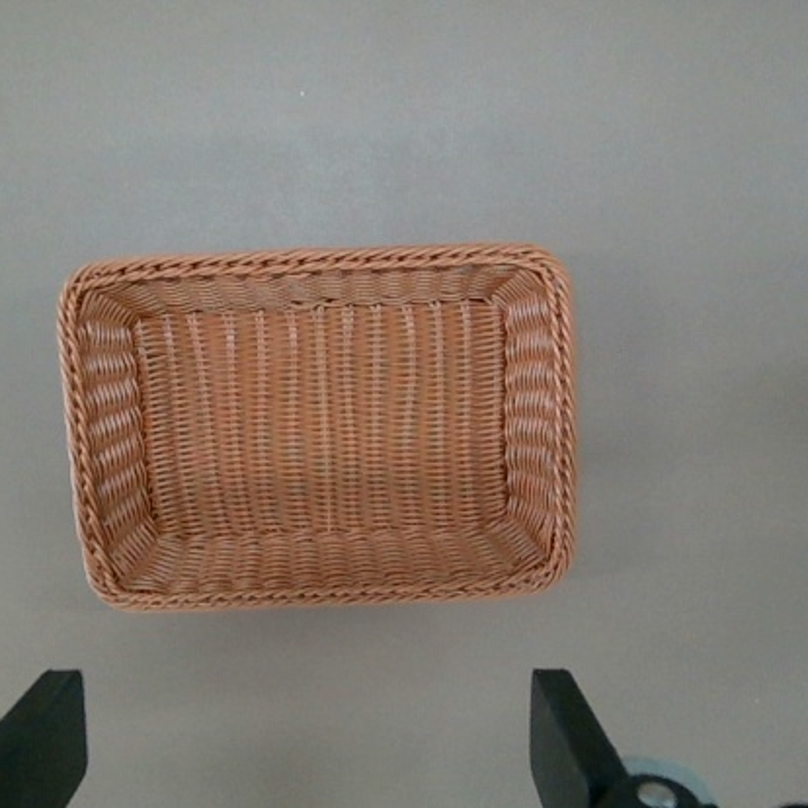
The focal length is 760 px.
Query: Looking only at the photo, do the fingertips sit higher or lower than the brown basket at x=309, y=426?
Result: lower
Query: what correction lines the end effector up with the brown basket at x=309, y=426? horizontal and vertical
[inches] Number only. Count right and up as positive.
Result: -1.0, 0.3
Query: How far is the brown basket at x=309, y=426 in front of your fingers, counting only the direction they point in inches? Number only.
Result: 16.1
